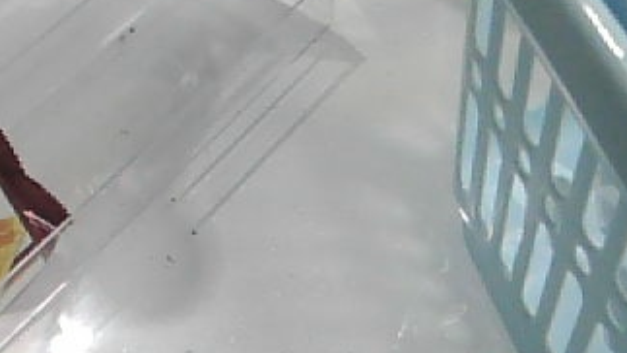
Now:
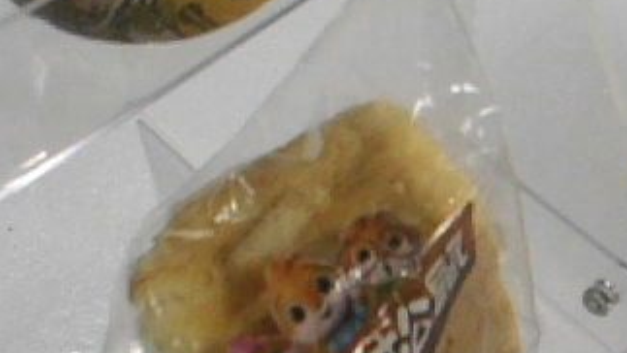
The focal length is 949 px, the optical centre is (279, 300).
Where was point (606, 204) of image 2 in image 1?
out of view
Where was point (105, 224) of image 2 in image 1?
out of view
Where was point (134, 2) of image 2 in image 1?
out of view
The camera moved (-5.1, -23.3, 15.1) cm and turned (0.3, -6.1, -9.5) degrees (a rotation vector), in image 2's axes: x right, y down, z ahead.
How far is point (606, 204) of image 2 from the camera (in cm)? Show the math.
Match in image 1: out of view, so can't triangulate
Estimated depth ≈ 39.2 cm
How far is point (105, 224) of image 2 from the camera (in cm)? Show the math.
Match in image 1: out of view, so can't triangulate
Estimated depth ≈ 38.9 cm
